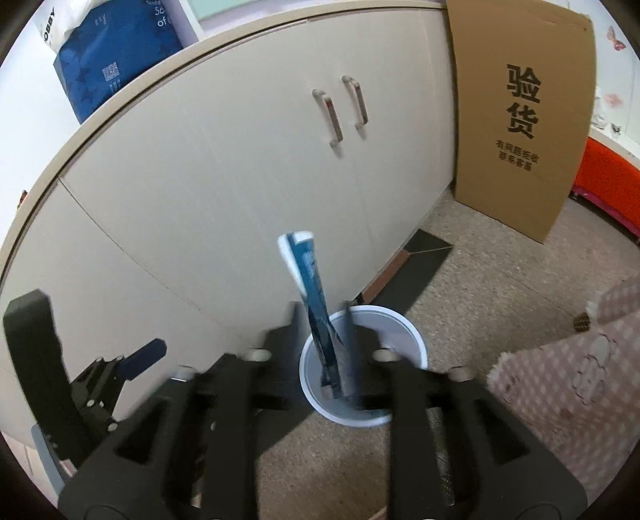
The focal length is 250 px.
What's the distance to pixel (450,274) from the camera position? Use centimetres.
72.4
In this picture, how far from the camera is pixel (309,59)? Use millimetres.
280
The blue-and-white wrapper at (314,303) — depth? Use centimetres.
11.5
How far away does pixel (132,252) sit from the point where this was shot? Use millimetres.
240
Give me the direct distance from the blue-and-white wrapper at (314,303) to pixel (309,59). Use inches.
13.3
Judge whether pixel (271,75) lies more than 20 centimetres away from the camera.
yep
